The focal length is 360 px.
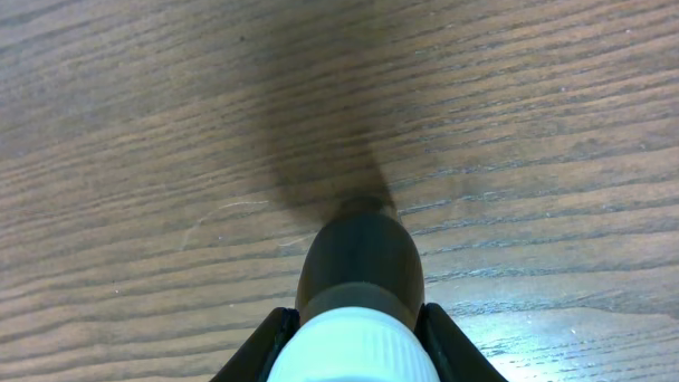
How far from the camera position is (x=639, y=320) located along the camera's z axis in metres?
0.143

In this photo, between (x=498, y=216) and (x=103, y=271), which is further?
(x=103, y=271)

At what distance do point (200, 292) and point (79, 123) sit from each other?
9.9cm

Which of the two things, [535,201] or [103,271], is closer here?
[535,201]

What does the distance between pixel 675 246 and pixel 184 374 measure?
0.731 ft

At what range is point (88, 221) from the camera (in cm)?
17.8

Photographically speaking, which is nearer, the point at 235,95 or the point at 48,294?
the point at 235,95

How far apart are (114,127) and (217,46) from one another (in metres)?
0.063

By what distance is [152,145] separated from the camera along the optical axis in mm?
169

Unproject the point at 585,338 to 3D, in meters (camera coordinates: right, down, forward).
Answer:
(0.103, 0.062, 0.147)

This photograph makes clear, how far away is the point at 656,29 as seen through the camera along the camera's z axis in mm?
134

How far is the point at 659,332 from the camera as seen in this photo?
0.142 metres

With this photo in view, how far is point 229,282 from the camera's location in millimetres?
169

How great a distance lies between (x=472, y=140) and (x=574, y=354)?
3.93 inches

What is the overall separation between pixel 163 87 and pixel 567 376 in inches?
8.56

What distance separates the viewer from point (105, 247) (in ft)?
0.584

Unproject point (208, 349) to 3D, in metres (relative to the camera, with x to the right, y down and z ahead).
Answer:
(-0.063, 0.076, 0.174)

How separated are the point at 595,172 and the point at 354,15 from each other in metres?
0.116

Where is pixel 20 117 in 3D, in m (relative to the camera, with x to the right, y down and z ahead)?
(-0.155, -0.036, 0.179)

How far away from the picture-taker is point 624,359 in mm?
145

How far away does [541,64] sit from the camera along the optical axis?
141mm
